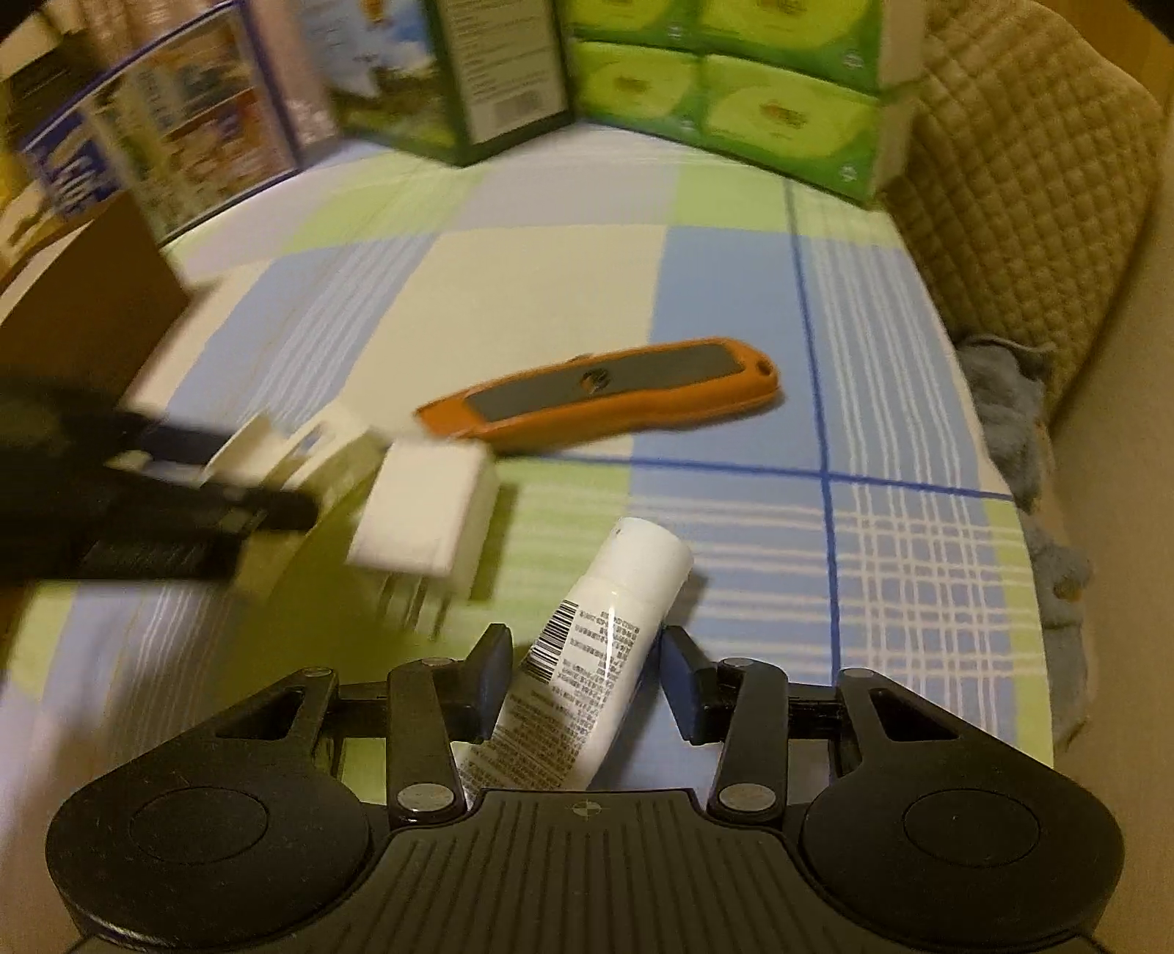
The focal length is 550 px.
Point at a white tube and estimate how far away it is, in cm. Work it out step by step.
Position in the image: (587, 682)
Endpoints: (535, 640), (632, 698)
Size in the image = √((632 − 535)² + (698 − 640)²) = 113 px
Physical size ≈ 2.8 cm
Depth = focal length × physical size ÷ size in the image = 550 × 2.8 ÷ 113 = 13.6 cm
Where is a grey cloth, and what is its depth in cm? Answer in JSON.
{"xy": [1028, 439], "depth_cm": 46.9}
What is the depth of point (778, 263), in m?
0.268
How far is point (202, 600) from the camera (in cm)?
19.9
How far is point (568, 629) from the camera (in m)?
0.137
